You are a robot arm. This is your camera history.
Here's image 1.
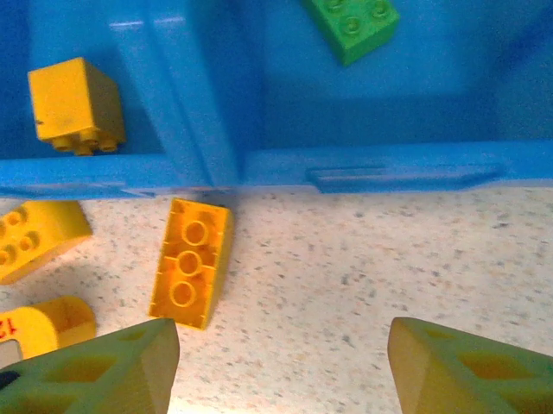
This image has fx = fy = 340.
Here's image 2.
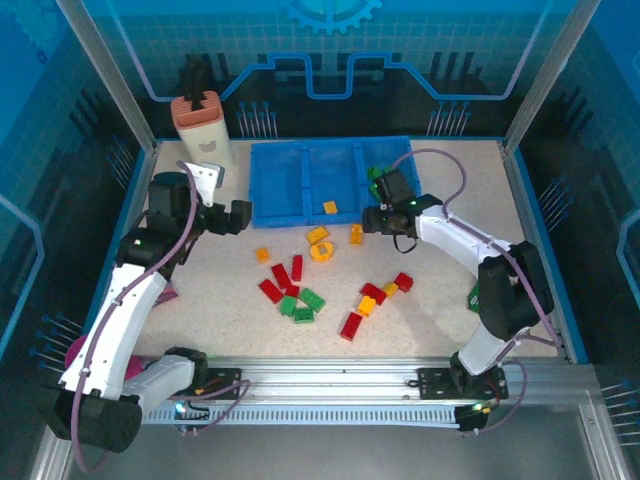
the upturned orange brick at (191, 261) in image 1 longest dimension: 63 mm
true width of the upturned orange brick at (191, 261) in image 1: 36 mm
